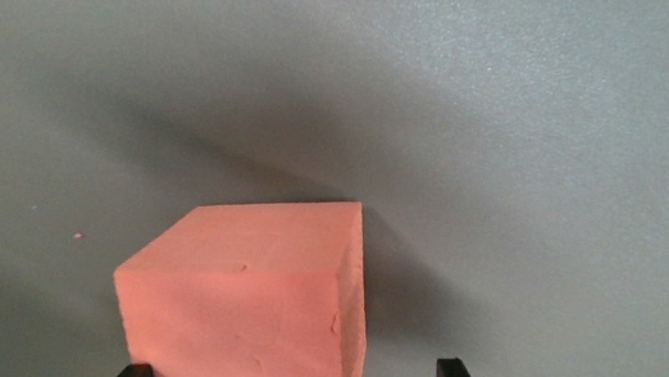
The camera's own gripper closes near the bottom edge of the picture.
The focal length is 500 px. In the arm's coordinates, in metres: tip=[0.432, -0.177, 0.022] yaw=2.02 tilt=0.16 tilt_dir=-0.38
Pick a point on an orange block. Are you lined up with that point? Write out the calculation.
Orange block: pixel (242, 301)
Where the gripper would land: (297, 368)
Gap right in the picture ≈ -0.009 m
Gap up in the picture ≈ 0.037 m
Picture right, in the arm's axes = (cos(yaw), sin(yaw)) = (cos(2.02), sin(2.02)) = (-0.434, 0.901)
Picture up, in the arm's axes = (-sin(yaw), cos(yaw)) = (-0.901, -0.434)
Move = gap right × picture right + gap up × picture up = -0.009 × (-0.434, 0.901) + 0.037 × (-0.901, -0.434) = (-0.029, -0.024) m
New position = tip + move = (0.432, -0.177) + (-0.029, -0.024) = (0.403, -0.201) m
Length of the move = √((-0.029)² + (-0.024)²) = 0.038 m
Lined up (within 0.02 m)? 0.038 ≥ 0.02, so no
